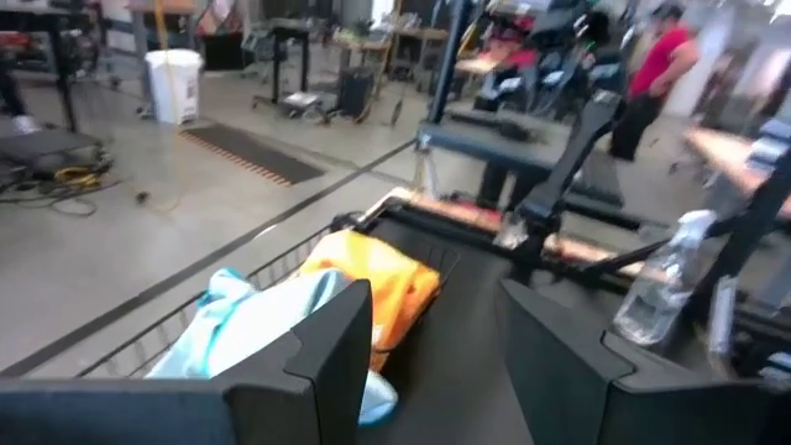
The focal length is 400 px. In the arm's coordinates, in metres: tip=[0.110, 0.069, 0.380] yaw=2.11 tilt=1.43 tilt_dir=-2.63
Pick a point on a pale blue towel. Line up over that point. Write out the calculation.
Pale blue towel: at (245, 317)
Spot straight below the gripper: below the image
Gap right in the image ≈ -0.137 m
Gap up in the image ≈ 0.240 m
Image right, in the arm's axes = (cos(yaw), sin(yaw)) = (cos(2.11), sin(2.11)) = (-0.513, 0.858)
Image up, in the arm's axes = (-sin(yaw), cos(yaw)) = (-0.858, -0.513)
Move = gap right * image right + gap up * image up = -0.137 * (-0.513, 0.858) + 0.240 * (-0.858, -0.513) = (-0.136, -0.241) m
Goal = tip + move = (0.110, 0.069) + (-0.136, -0.241) = (-0.026, -0.172) m
Length of the move = sqrt((-0.136)^2 + (-0.241)^2) = 0.277 m
Already lined up (within 0.02 m)? 0.277 >= 0.02, so no
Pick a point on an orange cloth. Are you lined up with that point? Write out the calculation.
Orange cloth: at (404, 282)
Spot straight below the gripper: below the image
Gap right in the image ≈ 0.038 m
Gap up in the image ≈ 0.355 m
Image right, in the arm's axes = (cos(yaw), sin(yaw)) = (cos(2.11), sin(2.11)) = (-0.513, 0.858)
Image up, in the arm's axes = (-sin(yaw), cos(yaw)) = (-0.858, -0.513)
Move = gap right * image right + gap up * image up = 0.038 * (-0.513, 0.858) + 0.355 * (-0.858, -0.513) = (-0.324, -0.150) m
Goal = tip + move = (0.110, 0.069) + (-0.324, -0.150) = (-0.214, -0.081) m
Length of the move = sqrt((-0.324)^2 + (-0.150)^2) = 0.357 m
Lined up (within 0.02 m)? 0.357 >= 0.02, so no
